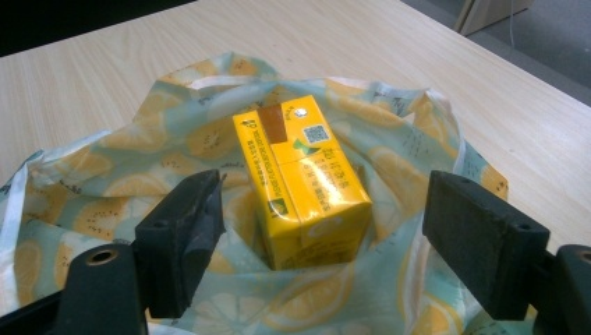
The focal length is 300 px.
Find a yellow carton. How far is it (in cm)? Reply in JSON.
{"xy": [300, 183], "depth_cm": 12.1}
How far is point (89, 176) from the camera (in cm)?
20.7
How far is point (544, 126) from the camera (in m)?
0.28
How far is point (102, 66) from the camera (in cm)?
33.4
